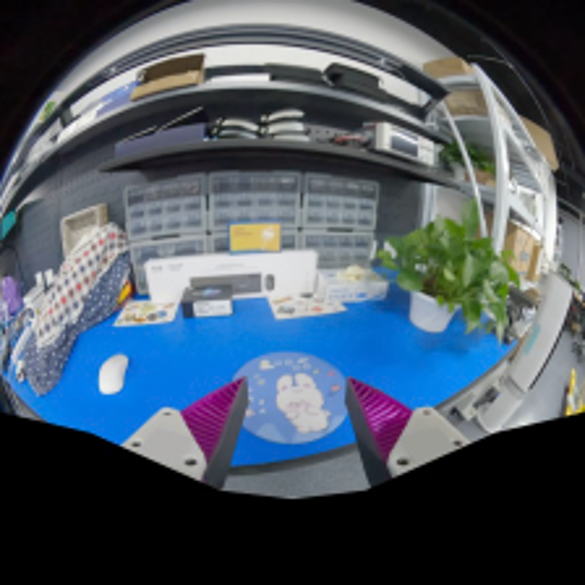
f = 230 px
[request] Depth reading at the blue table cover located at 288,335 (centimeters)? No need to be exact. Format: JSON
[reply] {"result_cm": 54}
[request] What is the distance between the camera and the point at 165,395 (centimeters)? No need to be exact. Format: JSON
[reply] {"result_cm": 34}
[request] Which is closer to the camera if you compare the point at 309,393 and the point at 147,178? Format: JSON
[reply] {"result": "point at 309,393"}
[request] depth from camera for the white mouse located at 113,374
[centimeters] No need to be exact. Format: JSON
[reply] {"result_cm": 33}
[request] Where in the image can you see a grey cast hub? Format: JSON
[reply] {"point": null}
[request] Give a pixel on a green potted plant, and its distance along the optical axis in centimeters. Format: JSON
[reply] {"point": [450, 270], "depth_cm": 44}
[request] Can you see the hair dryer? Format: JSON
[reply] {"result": false}
